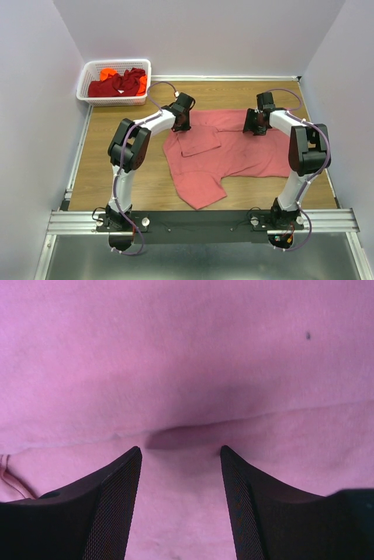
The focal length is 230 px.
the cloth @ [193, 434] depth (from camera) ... 149 millimeters
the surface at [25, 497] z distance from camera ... 202 millimeters
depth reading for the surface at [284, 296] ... 109 millimeters
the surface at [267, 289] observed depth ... 109 millimeters
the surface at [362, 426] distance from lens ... 129 millimeters
